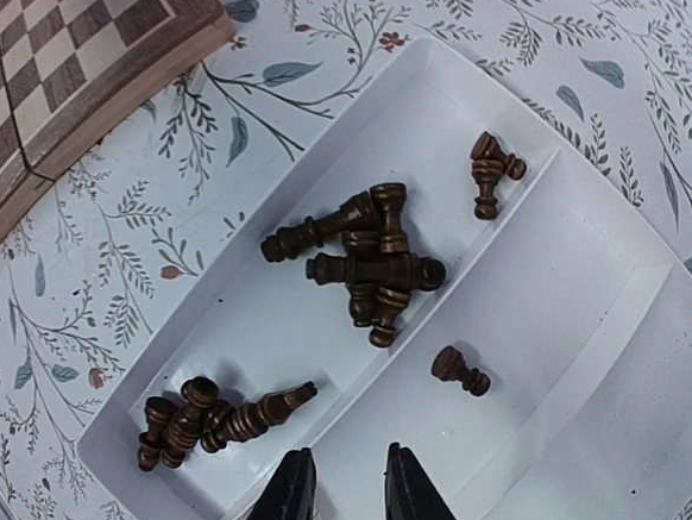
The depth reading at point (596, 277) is 18.0 centimetres.
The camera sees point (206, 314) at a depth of 19.0 centimetres.
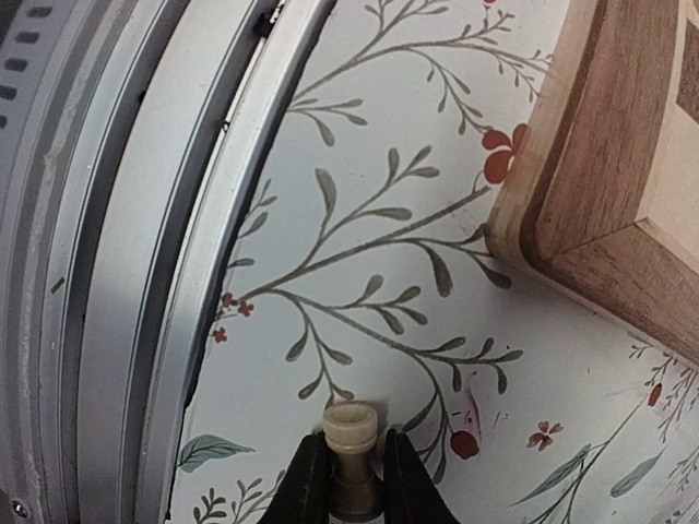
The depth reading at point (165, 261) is 9.1 centimetres.
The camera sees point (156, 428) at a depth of 9.6 centimetres.
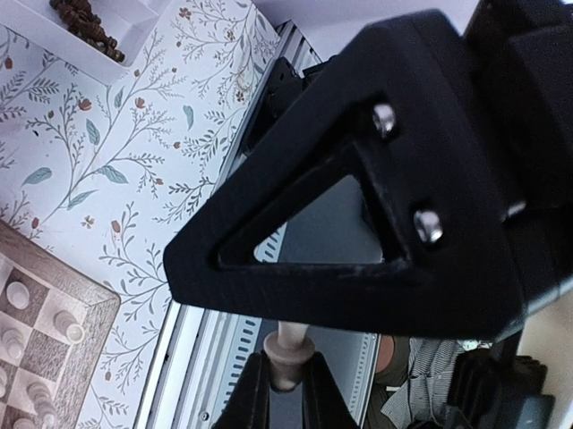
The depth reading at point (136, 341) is 22.8 centimetres.
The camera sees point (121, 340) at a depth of 21.7 centimetres.
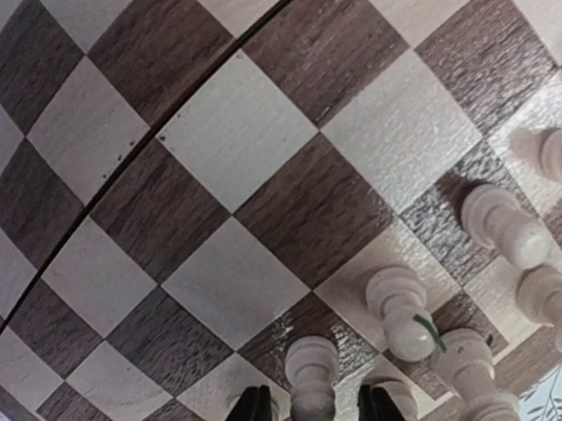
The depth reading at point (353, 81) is 9.4 centimetres.
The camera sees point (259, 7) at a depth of 9.0 centimetres.
